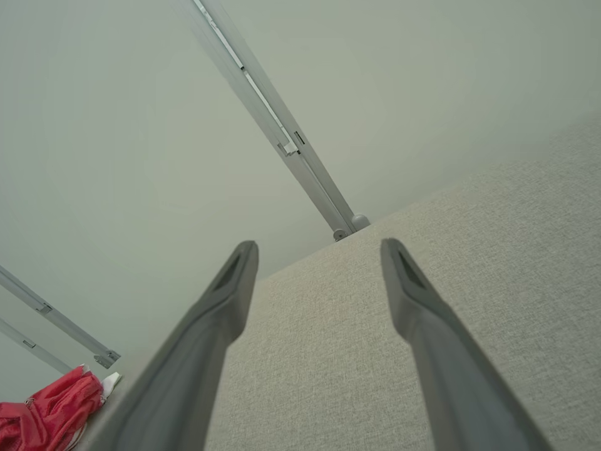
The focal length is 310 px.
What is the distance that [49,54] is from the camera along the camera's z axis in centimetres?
65.8

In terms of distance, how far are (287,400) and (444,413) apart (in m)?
0.268

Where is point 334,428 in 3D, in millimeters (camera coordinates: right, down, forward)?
(28, 164, 246)

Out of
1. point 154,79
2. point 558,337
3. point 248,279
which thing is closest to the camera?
point 248,279

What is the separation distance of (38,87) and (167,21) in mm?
354

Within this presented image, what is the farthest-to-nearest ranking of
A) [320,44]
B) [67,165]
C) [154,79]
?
[67,165] → [154,79] → [320,44]

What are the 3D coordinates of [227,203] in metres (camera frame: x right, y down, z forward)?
(-0.187, -0.056, 0.797)

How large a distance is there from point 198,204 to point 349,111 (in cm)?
44.2

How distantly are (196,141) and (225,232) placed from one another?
246mm

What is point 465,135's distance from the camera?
2.198 feet

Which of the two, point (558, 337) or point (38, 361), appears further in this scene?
point (38, 361)

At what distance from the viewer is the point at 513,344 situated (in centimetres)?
21.5

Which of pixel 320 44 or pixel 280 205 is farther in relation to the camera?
pixel 280 205

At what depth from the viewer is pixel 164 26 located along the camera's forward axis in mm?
615

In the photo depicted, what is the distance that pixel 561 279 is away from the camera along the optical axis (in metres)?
0.230

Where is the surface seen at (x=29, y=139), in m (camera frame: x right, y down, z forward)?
(-0.673, -0.212, 0.757)

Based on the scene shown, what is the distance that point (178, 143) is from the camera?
731 millimetres

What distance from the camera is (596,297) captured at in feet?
0.673

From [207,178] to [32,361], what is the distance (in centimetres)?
81.5

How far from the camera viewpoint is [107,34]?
0.629m

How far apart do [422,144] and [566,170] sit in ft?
1.272

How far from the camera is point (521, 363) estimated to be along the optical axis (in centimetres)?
20.2
